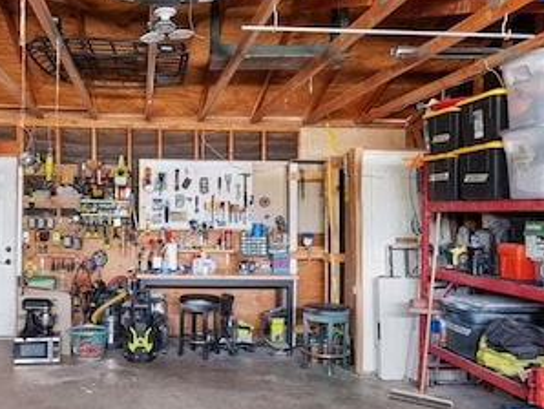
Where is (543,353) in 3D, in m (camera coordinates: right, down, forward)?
(1.75, 1.01, 3.88)

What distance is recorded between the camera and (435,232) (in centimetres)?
467

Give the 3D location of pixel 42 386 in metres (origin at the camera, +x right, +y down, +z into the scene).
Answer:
(-2.04, 1.62, 4.25)

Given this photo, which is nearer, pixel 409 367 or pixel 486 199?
pixel 486 199

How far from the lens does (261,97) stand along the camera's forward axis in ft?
19.9

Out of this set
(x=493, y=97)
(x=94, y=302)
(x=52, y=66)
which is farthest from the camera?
(x=94, y=302)

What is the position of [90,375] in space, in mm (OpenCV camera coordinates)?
(-1745, 1637, 4647)

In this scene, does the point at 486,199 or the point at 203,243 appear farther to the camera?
the point at 203,243

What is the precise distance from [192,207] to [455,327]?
307 centimetres

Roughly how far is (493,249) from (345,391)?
1.70 meters

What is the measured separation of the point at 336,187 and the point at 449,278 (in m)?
1.96

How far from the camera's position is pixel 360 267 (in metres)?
5.41

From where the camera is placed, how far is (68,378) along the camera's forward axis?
4.50 meters

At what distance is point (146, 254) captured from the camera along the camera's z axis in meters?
6.15

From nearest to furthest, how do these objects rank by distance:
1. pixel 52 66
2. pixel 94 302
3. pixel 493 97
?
pixel 493 97 < pixel 52 66 < pixel 94 302

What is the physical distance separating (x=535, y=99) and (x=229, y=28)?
9.07 ft

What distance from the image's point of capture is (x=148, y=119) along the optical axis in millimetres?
6085

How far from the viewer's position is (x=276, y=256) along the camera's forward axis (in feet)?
20.9

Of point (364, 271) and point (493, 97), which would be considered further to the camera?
point (364, 271)

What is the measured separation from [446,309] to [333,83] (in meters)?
2.93

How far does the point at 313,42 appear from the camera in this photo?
5161 mm

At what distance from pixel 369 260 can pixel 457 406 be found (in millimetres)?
1501

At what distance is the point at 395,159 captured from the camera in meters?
5.53
